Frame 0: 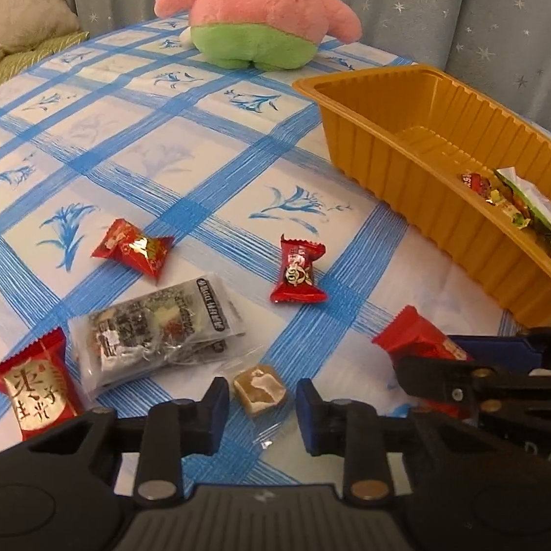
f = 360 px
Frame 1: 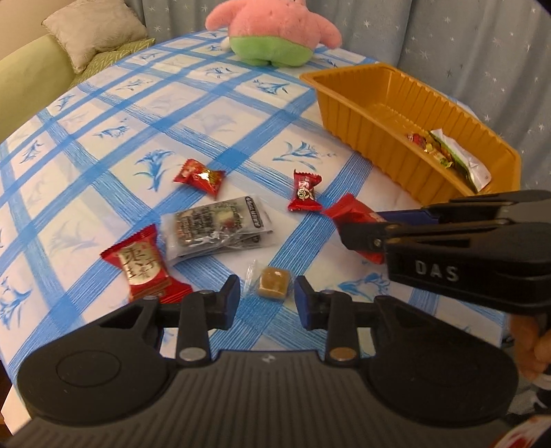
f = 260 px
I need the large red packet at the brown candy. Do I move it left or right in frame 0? right
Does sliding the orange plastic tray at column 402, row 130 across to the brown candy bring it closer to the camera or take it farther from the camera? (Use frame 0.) closer
